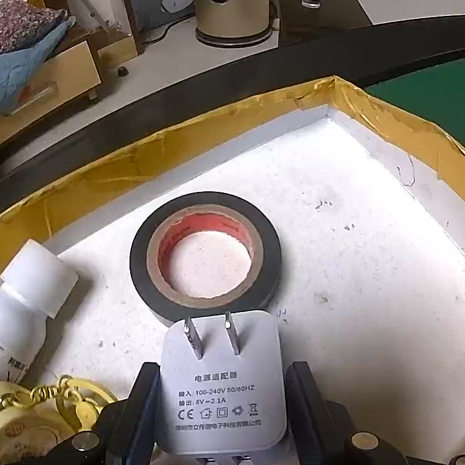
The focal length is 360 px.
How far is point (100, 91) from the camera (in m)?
1.36
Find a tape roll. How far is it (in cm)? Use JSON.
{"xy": [206, 259], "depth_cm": 15.5}
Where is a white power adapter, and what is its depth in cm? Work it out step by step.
Pixel: (223, 402)
Opposite edges: (161, 393), (284, 386)
Size in the image = √((284 - 161)² + (393 - 386)²) = 123 px
Physical size ≈ 3.7 cm
Distance from the camera = focal length × physical size / size in the image = 360 × 3.7 / 123 = 10.8 cm
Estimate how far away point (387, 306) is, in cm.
14.2
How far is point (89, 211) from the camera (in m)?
0.15
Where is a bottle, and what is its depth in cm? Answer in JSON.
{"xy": [6, 331], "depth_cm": 12.2}
